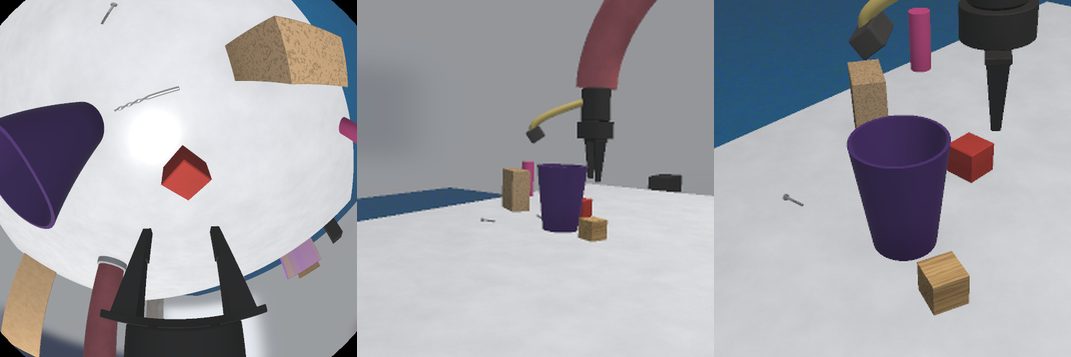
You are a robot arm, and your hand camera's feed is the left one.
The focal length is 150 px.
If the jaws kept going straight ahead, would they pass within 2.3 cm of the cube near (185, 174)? no
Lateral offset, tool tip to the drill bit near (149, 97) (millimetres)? Best guess: 28 mm left.
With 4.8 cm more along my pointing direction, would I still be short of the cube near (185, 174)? no
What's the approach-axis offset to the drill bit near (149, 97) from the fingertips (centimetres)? Close to 6.6 cm.
